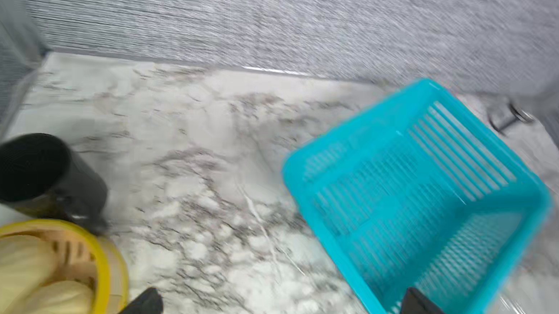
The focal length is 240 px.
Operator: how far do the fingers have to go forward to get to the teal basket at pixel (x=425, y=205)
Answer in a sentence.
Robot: In the pointing direction, the distance still to close between the jaws and the teal basket is 290 mm.
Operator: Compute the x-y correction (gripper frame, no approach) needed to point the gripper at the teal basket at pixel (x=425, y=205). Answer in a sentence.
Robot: The gripper should go 270 mm to the right and 173 mm down.
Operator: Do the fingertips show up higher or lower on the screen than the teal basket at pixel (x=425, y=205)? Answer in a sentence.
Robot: The fingertips are lower in the image.
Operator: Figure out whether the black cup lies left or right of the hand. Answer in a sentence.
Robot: Relative to my fingers, the black cup is on my left.
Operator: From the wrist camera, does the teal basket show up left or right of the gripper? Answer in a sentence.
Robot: The lateral correction needed for the teal basket is to the right.
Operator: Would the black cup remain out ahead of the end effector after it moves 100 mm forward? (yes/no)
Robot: yes
